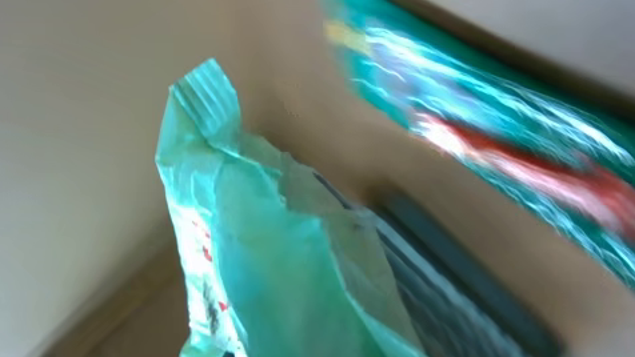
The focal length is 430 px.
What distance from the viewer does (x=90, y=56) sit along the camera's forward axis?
1.649 ft

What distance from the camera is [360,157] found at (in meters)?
0.612

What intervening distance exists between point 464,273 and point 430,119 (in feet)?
0.955

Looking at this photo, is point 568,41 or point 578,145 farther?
point 578,145

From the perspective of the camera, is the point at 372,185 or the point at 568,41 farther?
the point at 372,185

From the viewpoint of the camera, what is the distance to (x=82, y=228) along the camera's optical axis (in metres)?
0.720

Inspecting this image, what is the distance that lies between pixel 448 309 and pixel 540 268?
0.512 feet

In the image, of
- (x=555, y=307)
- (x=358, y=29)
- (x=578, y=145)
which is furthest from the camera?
(x=555, y=307)

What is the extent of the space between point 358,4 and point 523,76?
140 millimetres

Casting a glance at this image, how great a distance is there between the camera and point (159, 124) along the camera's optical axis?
0.676 meters

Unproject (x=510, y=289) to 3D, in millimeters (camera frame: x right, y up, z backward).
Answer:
(227, -132, -516)

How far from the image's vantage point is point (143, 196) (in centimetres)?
78.5

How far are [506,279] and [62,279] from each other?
755 mm

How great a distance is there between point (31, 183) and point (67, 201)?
0.085 metres

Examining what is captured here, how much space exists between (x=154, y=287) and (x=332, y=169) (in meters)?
0.496

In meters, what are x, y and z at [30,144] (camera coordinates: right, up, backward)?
(-0.361, 0.043, -0.525)

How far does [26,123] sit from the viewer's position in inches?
19.66

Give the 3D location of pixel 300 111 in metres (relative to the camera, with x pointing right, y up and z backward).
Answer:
(-0.027, 0.105, -0.681)

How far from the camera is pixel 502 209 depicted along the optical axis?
0.397m

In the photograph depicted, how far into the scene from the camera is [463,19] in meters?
0.267

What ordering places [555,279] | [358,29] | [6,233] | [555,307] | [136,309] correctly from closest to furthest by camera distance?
[358,29] → [555,279] → [555,307] → [6,233] → [136,309]

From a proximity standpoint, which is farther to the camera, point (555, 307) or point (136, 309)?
point (136, 309)

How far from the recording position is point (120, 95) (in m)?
0.577
